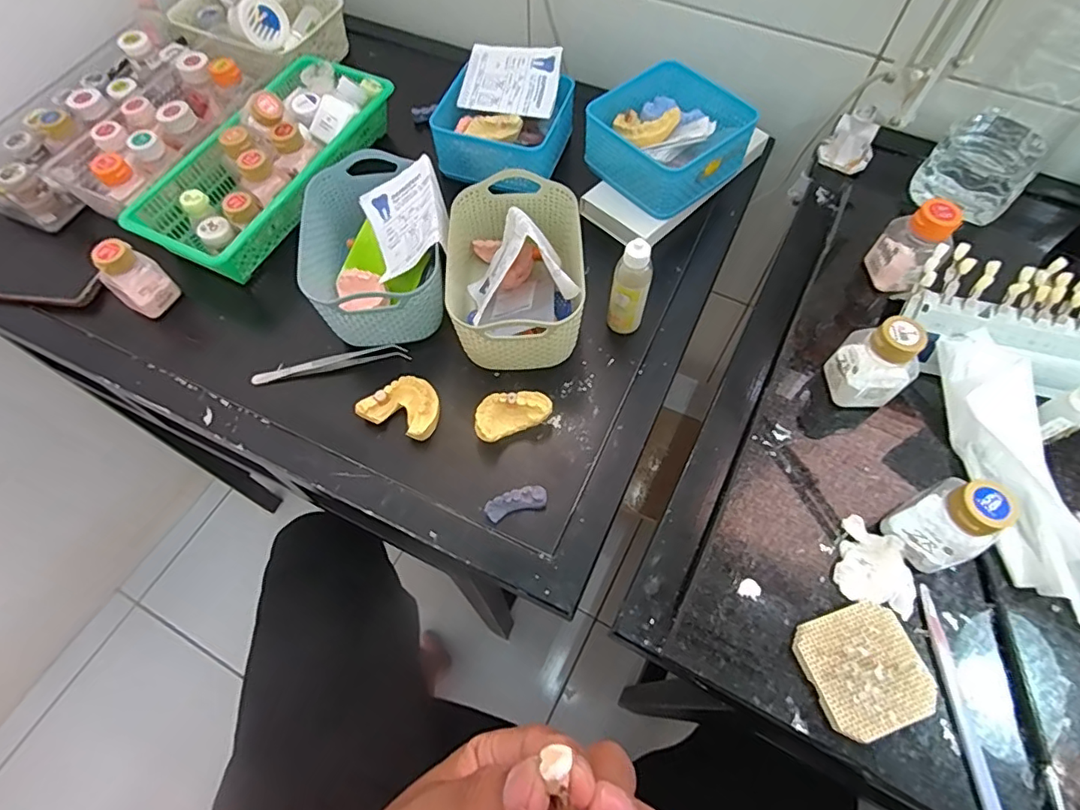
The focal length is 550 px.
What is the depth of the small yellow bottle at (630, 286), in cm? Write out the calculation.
Opposite edges: (642, 238), (618, 334)
Actual span parallel to the image plane ≈ 8.8 cm
Apparent span = √((642 − 618)² + (334 − 238)²) = 99 px
Distance = focal length × actual span ÷ apparent span = 550 × 8.8 ÷ 99 = 48.9 cm
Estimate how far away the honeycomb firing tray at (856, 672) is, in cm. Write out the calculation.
Opposite edges: (833, 611), (895, 732)
Actual span parallel to the image plane ≈ 8.2 cm
Apparent span = √((895 − 833)² + (732 − 611)²) = 136 px
Distance = focal length × actual span ÷ apparent span = 550 × 8.2 ÷ 136 = 33.2 cm
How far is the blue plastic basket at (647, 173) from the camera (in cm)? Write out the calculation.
Opposite edges: (604, 93), (728, 181)
Actual span parallel to the image plane ≈ 15.8 cm
Apparent span = √((728 − 604)² + (181 − 93)²) = 152 px
Distance = focal length × actual span ÷ apparent span = 550 × 15.8 ÷ 152 = 57.2 cm
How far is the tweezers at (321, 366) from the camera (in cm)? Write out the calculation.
Opposite edges: (250, 377), (407, 350)
Actual span parallel to the image plane ≈ 15.0 cm
Apparent span = √((407 − 250)² + (377 − 350)²) = 159 px
Distance = focal length × actual span ÷ apparent span = 550 × 15.0 ÷ 159 = 51.9 cm
